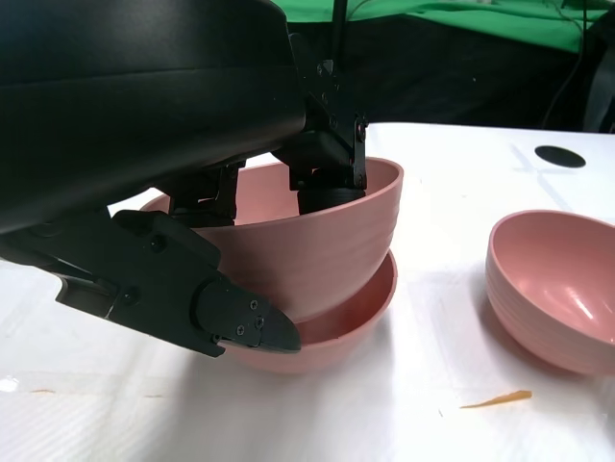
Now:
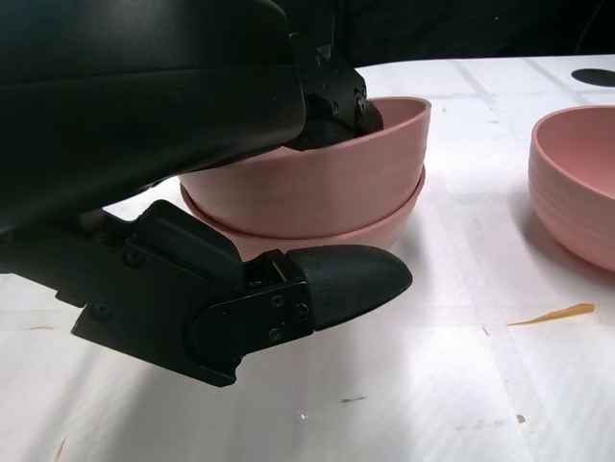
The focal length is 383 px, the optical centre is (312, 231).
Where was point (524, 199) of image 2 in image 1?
[482, 285]
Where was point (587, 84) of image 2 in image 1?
[547, 162]
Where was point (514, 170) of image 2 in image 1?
[476, 253]
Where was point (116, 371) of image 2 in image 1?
[112, 437]
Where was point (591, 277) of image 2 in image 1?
[532, 364]
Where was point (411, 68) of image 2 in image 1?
[394, 131]
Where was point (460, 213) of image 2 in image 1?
[427, 291]
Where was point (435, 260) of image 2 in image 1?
[402, 339]
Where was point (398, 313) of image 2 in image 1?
[366, 390]
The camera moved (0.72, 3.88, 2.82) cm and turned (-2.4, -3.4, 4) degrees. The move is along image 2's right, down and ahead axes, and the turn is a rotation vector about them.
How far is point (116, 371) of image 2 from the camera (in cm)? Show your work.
Match in image 1: (112, 437)
Lens distortion: small
With the camera's turn undone = (112, 437) rotated by (2.4, 3.4, -4) degrees = (157, 423)
Shift in y = 423 - 371 = 52 px
Pixels from centre = 423 - 231 = 192 px
Depth = (focal length * move down - pixels from centre * move ahead) / shift = (383 * 3.88 - 192 * 2.82) / 52 = (1486.04 - 541.44) / 52 = 944.6 / 52 = 18.2 cm
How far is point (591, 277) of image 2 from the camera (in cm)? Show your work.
Match in image 1: (532, 364)
Lens distortion: small
With the camera's turn undone = (532, 364) rotated by (2.4, 3.4, -4) degrees = (569, 334)
Shift in y = 334 - 277 = 57 px
Pixels from centre = 334 - 231 = 103 px
Depth = (focal length * move down - pixels from centre * move ahead) / shift = (383 * 3.88 - 103 * 2.82) / 57 = (1486.04 - 290.46) / 57 = 1195.58 / 57 = 21.0 cm
